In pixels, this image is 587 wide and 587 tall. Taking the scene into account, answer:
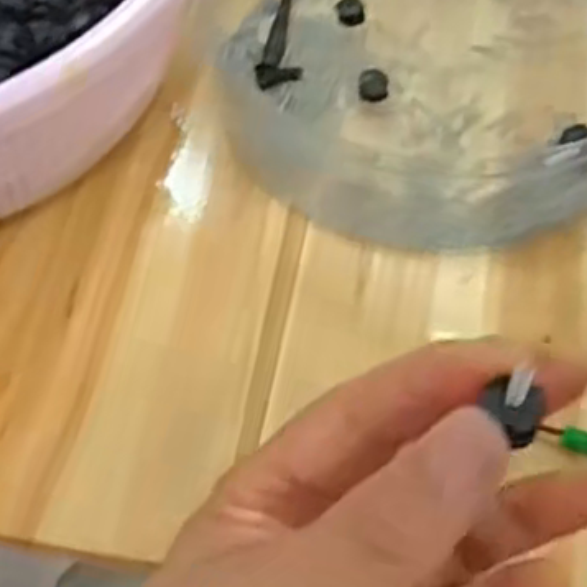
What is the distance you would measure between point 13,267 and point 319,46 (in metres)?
0.167

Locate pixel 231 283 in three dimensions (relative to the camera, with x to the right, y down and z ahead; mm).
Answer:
(-24, -4, 414)

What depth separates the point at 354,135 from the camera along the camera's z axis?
446 mm

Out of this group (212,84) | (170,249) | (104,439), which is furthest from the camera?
(212,84)

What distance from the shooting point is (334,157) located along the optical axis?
1.447 ft

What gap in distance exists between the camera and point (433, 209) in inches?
16.73

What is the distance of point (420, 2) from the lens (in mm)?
491

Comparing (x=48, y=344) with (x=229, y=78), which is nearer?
(x=48, y=344)

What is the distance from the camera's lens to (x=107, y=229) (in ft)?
1.409

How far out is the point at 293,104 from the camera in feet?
1.496

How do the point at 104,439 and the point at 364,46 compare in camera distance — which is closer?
the point at 104,439

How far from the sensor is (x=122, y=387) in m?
0.391

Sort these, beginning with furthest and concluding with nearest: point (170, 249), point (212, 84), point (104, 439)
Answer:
1. point (212, 84)
2. point (170, 249)
3. point (104, 439)

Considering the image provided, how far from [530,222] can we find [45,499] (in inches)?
8.17

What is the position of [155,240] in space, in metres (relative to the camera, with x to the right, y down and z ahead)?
(-0.055, -0.021, 0.425)

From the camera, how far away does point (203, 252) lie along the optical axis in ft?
1.380

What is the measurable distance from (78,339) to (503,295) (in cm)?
16.1

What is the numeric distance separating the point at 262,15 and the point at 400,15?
0.064 meters

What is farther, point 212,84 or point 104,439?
point 212,84

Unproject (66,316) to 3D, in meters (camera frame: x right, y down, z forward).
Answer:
(-0.087, 0.009, 0.408)

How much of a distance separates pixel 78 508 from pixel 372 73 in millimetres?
218

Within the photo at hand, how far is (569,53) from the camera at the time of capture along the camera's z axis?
1.544 feet

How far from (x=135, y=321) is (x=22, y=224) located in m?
0.068
